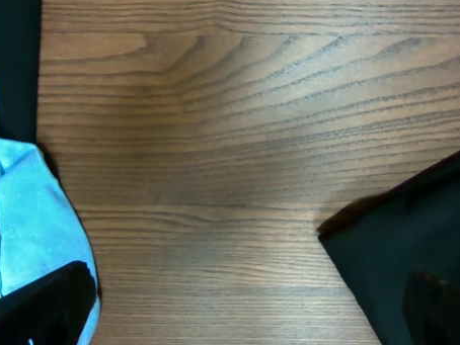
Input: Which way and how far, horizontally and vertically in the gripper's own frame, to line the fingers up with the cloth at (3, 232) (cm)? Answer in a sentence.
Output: The in-plane displacement from the gripper axis to the cloth at (3, 232) amounts to 17.5 cm left and 7.4 cm down.
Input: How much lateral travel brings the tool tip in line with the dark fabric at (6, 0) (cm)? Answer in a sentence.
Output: The lateral offset of the dark fabric at (6, 0) from the gripper fingertips is 15.0 cm left.
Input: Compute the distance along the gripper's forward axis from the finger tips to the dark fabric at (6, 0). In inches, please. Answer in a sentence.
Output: Looking down the gripper's axis, the fingertips are behind the dark fabric at (6, 0) by 6.1 in.
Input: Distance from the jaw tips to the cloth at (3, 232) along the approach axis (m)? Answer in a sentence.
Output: Moving straight along its axis, the tool tip reaches the level of the cloth at (3, 232) after 0.116 m.
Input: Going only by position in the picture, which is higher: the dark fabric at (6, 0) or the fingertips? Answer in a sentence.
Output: In the picture, the dark fabric at (6, 0) appears higher than the fingertips.
